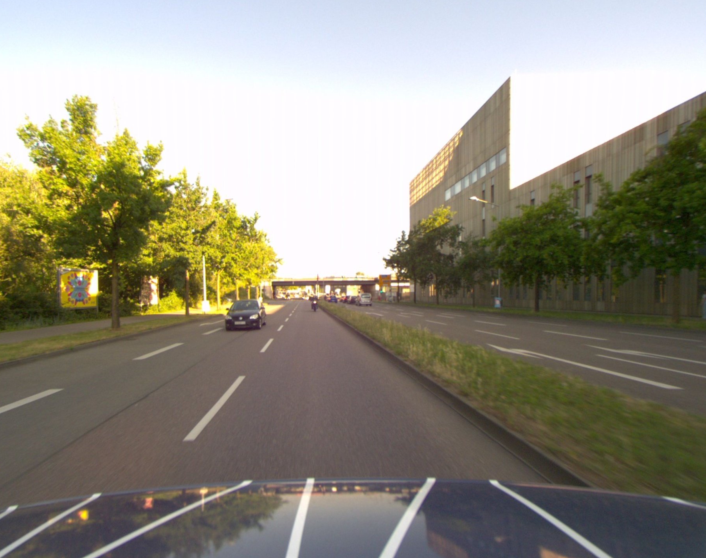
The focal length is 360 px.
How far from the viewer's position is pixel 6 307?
56.0ft

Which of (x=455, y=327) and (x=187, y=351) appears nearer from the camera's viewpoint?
(x=187, y=351)

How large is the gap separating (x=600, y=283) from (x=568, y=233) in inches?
387

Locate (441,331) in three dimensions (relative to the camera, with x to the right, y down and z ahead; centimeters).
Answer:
(345, 216, 1485)

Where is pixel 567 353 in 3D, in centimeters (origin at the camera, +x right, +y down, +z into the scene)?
(553, 199, 1003)

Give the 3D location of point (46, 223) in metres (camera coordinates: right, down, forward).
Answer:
(-12.85, -2.35, 13.59)

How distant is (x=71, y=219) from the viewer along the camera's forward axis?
13313 millimetres

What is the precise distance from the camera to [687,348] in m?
11.7

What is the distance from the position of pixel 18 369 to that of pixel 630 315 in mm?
30417

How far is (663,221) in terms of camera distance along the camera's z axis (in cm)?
1846

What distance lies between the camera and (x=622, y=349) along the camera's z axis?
11.1 m

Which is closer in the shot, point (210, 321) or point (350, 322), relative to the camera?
point (350, 322)

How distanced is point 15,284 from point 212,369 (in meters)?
16.7

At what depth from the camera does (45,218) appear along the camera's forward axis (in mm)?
12931

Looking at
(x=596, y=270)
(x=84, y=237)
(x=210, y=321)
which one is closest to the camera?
(x=84, y=237)

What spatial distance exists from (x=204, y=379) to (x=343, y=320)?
39.0ft

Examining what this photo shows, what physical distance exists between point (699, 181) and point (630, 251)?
3987 mm

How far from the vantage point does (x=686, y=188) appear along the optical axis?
1780 centimetres

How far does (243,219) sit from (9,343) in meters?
23.1

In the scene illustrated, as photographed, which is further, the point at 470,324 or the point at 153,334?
the point at 470,324

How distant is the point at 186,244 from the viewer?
24.8 meters

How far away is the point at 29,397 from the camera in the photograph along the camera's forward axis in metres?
5.56

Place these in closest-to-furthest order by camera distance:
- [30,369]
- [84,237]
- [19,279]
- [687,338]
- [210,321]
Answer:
[30,369] → [84,237] → [687,338] → [19,279] → [210,321]
